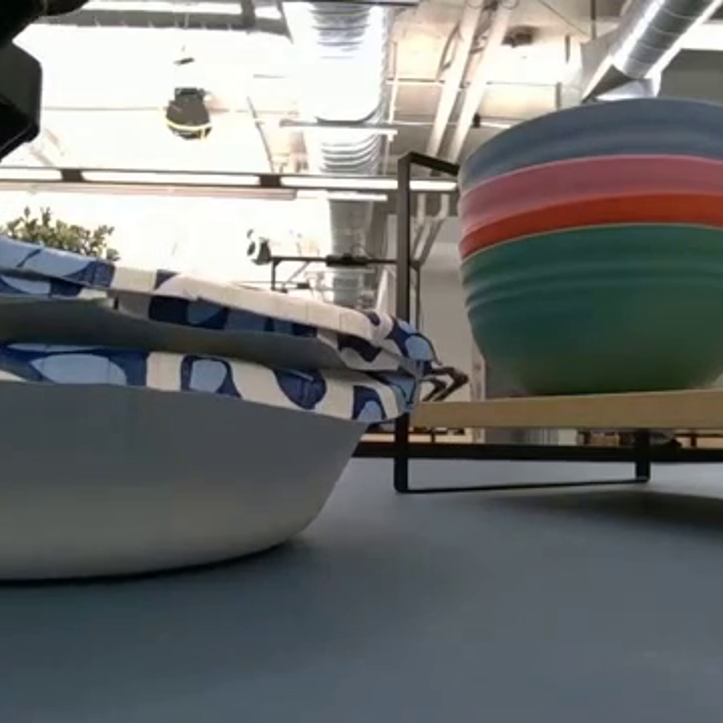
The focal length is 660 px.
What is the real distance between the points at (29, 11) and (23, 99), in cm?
7.1
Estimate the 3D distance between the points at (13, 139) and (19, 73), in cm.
2.6
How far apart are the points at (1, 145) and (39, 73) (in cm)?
3.3
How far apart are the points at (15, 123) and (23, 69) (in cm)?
2.1
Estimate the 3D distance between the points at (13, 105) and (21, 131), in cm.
1.3
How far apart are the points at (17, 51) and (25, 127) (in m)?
0.03
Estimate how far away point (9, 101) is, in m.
0.25
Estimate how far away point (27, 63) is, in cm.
25.7
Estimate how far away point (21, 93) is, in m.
0.25
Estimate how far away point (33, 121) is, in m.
0.26
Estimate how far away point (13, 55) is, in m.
0.25
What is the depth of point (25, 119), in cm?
25.7
